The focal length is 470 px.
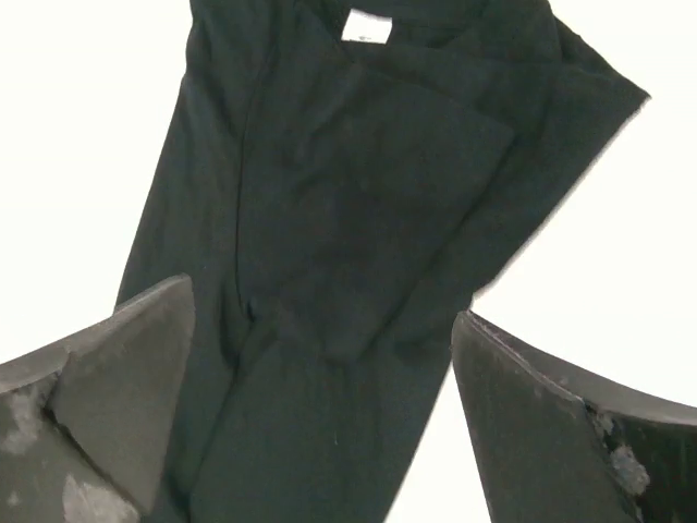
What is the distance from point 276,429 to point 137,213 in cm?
18.4

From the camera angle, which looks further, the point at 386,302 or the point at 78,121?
the point at 78,121

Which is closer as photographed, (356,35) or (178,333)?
(178,333)

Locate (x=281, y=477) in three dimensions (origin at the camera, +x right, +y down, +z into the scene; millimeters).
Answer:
(-46, 148, 320)

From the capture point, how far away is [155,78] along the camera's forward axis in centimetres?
32.9

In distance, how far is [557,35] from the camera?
274 millimetres

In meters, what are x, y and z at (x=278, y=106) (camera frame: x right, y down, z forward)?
(-0.047, -0.103, 0.309)

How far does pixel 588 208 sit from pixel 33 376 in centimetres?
28.3

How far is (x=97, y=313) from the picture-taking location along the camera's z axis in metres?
0.345

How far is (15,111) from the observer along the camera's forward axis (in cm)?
35.3

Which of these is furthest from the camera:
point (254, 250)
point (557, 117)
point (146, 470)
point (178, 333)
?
point (254, 250)

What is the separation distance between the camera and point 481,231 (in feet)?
0.940

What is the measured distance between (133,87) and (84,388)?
30.9cm

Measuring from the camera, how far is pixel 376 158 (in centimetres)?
29.7

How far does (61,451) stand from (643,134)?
30.8 centimetres

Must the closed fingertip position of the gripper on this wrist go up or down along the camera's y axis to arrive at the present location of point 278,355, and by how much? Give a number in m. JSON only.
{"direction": "down", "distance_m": 0.046}

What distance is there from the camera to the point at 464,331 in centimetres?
13.5

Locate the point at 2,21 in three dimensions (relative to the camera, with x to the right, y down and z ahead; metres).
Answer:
(-0.271, -0.188, 0.353)

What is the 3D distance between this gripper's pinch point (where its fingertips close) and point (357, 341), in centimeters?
16.2

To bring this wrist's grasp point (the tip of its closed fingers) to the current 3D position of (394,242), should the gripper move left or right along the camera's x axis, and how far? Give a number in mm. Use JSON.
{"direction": "right", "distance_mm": 39}

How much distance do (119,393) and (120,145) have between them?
28.9 cm

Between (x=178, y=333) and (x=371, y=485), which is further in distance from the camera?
(x=371, y=485)

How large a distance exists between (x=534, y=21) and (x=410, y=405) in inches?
9.53

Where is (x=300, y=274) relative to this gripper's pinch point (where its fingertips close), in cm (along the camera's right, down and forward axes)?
(-2.2, -0.9, 16.3)

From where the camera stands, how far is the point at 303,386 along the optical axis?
12.39 inches

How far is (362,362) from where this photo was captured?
307 millimetres

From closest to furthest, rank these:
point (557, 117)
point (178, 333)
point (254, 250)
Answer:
point (178, 333) < point (557, 117) < point (254, 250)
